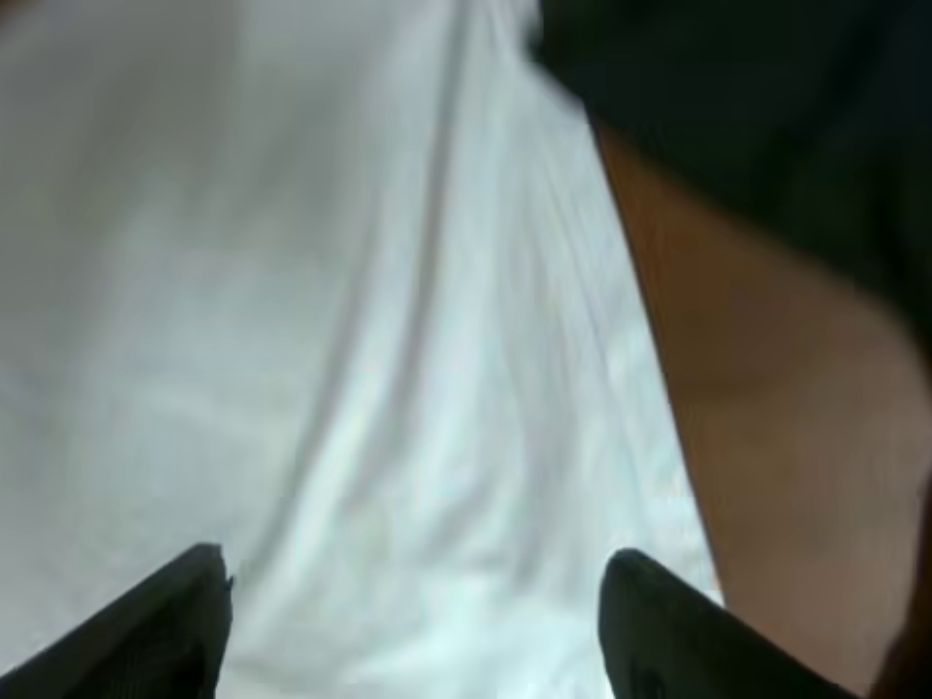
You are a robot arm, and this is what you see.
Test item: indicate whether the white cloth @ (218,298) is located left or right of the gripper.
left
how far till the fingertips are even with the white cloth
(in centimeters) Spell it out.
twenty-one centimetres
